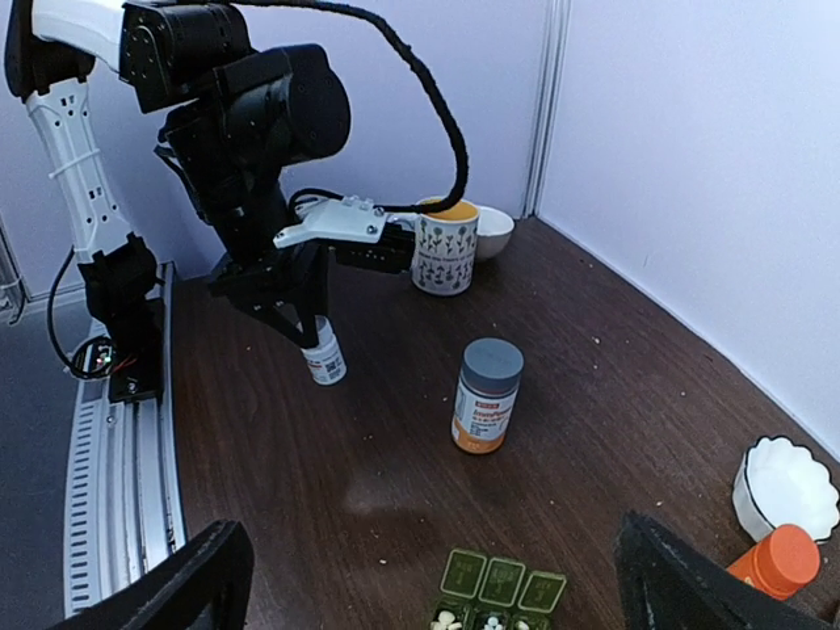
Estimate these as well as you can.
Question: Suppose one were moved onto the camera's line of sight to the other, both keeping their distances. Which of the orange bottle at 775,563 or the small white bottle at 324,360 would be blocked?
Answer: the small white bottle

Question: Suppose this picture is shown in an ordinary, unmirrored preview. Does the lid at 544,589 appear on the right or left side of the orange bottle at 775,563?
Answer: left

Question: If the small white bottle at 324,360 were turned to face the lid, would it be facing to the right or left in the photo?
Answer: right

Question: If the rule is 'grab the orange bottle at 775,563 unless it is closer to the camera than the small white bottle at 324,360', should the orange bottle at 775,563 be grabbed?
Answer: no

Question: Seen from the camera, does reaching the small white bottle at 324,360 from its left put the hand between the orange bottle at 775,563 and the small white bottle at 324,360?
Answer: no

